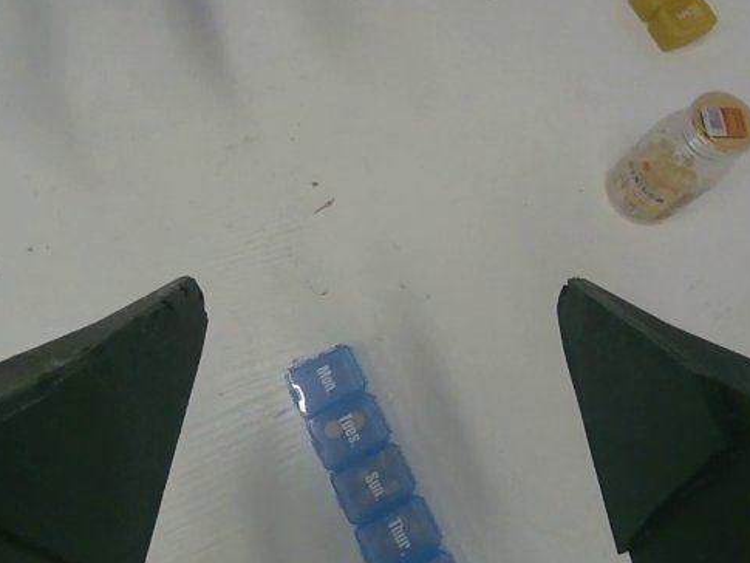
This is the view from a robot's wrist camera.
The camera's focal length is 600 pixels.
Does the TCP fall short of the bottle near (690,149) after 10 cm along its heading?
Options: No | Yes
Yes
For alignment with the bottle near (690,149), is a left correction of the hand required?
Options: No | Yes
No
